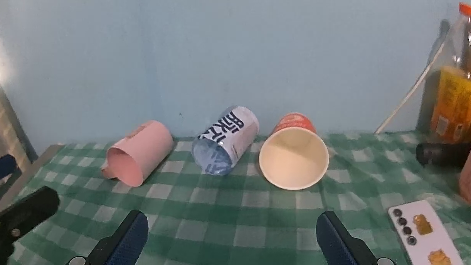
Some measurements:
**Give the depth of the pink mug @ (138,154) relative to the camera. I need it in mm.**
320

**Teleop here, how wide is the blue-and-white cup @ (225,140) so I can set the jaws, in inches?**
2.4

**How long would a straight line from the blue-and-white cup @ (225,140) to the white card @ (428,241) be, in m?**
0.289

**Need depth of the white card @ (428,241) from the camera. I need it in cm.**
19.0

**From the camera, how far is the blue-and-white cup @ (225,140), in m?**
0.314

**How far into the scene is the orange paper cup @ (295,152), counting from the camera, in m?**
0.337

